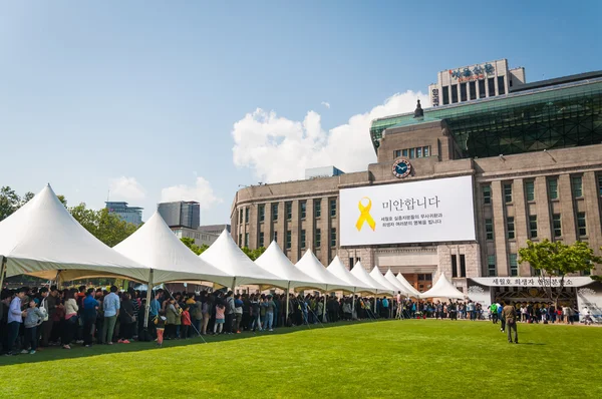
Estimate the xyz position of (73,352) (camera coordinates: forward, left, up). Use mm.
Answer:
(10836, 5380, -3622)

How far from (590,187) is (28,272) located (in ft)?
149

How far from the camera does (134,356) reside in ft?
33.6

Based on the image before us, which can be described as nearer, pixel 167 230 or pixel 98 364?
pixel 98 364

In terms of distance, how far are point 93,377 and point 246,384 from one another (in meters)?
2.62

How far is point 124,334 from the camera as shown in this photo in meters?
13.2

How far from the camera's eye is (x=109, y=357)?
32.8 ft

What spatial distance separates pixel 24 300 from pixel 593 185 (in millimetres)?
45686

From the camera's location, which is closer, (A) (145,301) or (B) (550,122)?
(A) (145,301)

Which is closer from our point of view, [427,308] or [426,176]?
[427,308]

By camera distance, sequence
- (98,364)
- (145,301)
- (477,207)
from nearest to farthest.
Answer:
(98,364)
(145,301)
(477,207)

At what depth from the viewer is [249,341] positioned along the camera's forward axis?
46.3 feet

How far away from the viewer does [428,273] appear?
46.1 metres

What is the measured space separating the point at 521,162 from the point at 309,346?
39605 millimetres

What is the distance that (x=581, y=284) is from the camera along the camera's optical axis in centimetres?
3803

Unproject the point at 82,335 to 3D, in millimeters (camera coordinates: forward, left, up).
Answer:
(13328, 6355, -3959)

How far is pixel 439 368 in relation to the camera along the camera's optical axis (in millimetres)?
9383

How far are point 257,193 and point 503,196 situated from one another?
29.6 meters

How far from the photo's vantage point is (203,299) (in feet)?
51.8

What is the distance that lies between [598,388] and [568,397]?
1.09m

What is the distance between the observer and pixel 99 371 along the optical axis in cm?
826

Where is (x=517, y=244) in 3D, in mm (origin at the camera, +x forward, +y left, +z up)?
(43844, -20712, -4277)

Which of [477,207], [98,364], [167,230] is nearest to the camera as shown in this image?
[98,364]
